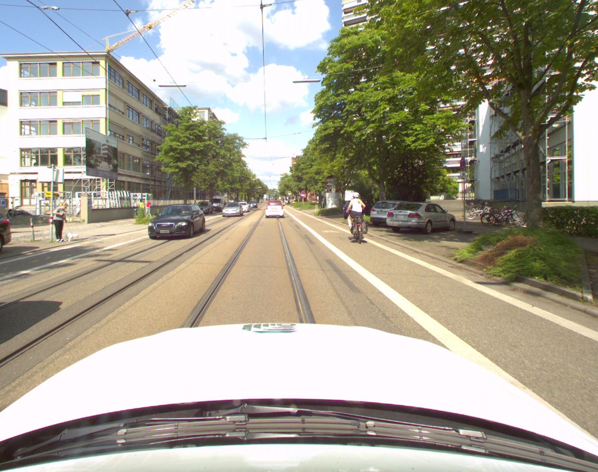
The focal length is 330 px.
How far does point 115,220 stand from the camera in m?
24.8

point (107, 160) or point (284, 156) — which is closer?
point (107, 160)

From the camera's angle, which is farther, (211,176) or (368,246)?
(211,176)

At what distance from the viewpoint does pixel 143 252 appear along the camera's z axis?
9.71m

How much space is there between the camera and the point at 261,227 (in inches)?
724

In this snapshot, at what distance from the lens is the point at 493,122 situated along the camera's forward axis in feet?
108

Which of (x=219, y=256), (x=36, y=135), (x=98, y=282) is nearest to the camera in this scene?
(x=98, y=282)

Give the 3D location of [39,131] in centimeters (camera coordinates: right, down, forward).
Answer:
(-3470, -1363, 3897)

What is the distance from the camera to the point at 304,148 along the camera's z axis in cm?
5497

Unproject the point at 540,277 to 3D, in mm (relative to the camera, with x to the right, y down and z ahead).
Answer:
(4257, 683, 6476)

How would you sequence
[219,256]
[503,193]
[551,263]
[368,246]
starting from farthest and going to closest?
[503,193]
[368,246]
[219,256]
[551,263]

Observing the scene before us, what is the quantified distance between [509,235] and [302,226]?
12288 mm

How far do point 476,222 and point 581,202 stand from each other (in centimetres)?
551

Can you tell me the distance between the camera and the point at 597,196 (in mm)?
16237

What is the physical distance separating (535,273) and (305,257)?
469 centimetres

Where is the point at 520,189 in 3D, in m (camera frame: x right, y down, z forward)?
(16.54, -3.57, 26.58)

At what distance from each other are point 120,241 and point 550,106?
15.7 metres

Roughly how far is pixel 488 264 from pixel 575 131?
13.4 meters

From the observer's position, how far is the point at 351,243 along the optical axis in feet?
39.2

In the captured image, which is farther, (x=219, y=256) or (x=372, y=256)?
(x=372, y=256)

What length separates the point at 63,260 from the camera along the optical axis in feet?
27.0

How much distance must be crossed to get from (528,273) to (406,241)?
19.8 ft

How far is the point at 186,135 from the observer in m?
30.5
